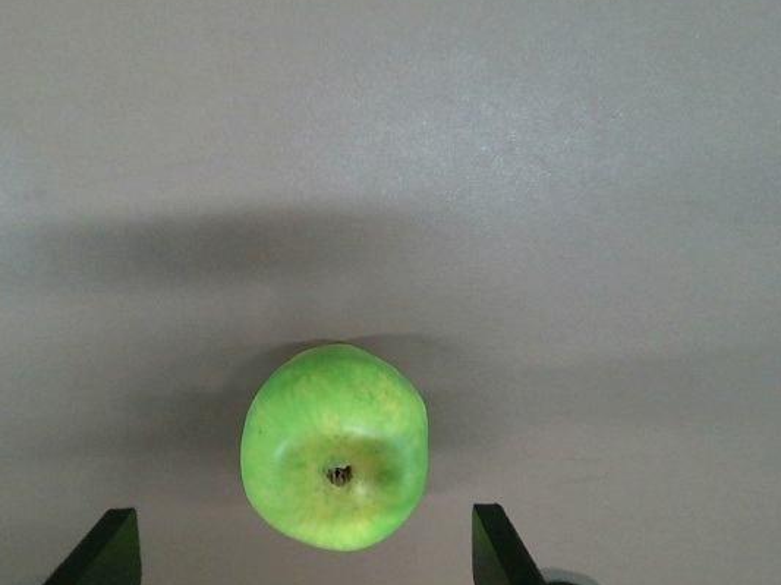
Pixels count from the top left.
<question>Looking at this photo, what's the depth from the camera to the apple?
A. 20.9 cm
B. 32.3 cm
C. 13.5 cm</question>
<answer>A. 20.9 cm</answer>
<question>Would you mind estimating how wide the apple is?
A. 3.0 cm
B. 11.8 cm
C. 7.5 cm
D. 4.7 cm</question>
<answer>C. 7.5 cm</answer>
